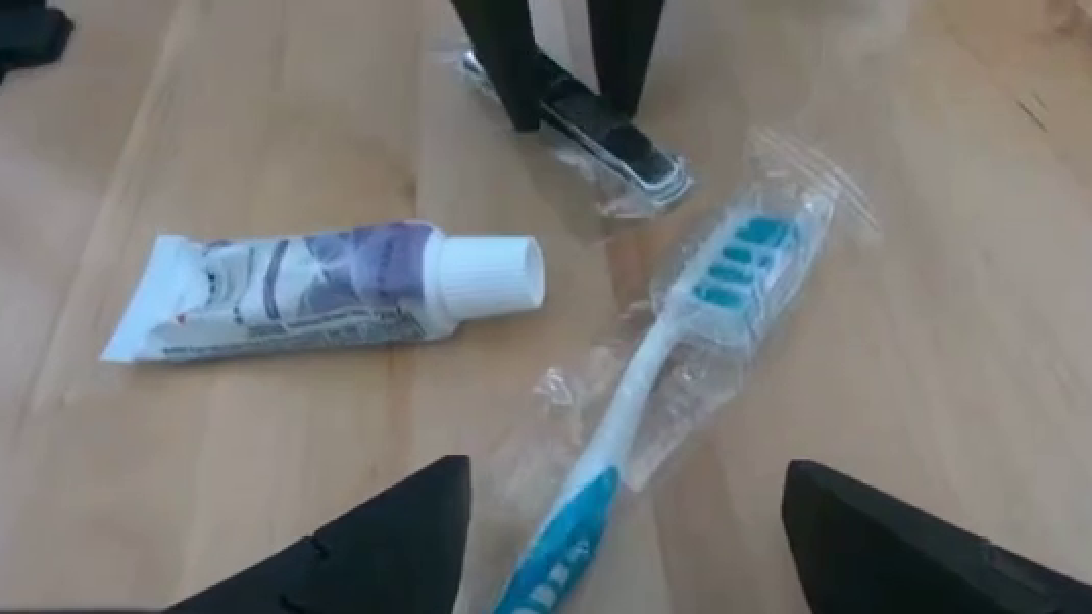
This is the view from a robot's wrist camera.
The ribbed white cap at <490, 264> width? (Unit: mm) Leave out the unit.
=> 22
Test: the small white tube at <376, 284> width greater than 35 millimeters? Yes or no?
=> No.
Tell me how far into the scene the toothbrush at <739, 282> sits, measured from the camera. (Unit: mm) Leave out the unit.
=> 130
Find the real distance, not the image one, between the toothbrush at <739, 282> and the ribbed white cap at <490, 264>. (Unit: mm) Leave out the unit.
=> 49
